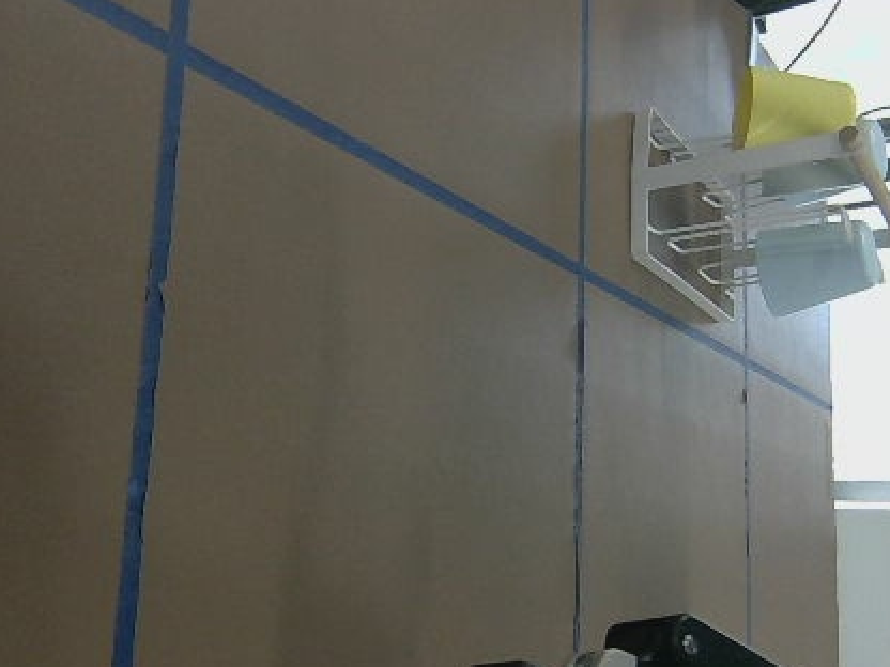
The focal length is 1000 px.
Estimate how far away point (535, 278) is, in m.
0.673
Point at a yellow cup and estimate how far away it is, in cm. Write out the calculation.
Location: (779, 105)
Edges: (737, 107), (856, 107)
Span in pixels = 856 - 737 = 119 px
Physical span ~ 8.9 cm
Distance = focal length * physical span / span in pixels = 1000 * 8.9 / 119 = 74.8 cm
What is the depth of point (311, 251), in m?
0.482
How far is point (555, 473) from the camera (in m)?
0.680
